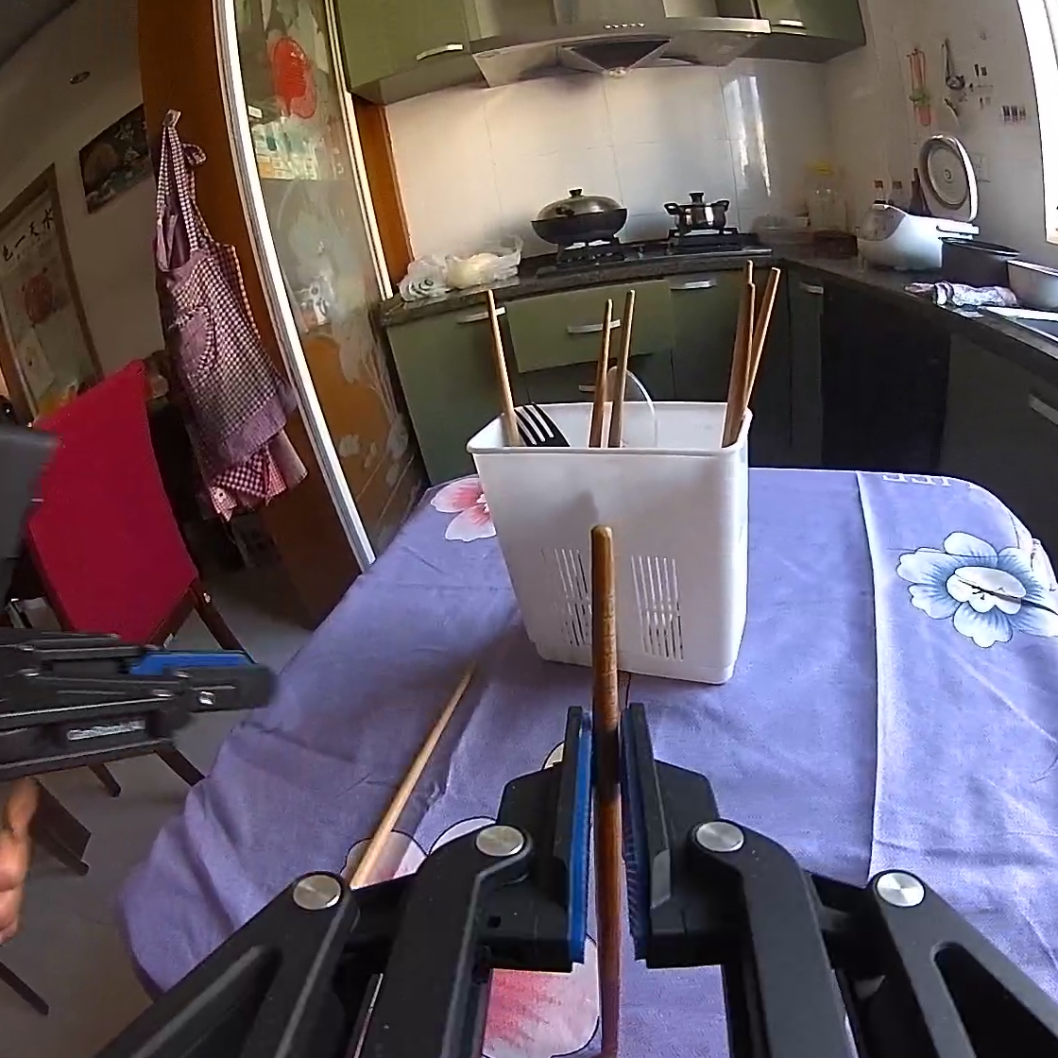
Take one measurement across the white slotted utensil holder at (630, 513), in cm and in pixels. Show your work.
Actual span ≈ 14.0 cm
Edge pixels: (498, 539), (748, 544)
Span in the image = √((748 − 498)² + (544 − 539)²) = 250 px
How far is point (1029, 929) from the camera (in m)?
0.182
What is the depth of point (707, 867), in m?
0.075
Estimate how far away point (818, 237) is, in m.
1.858
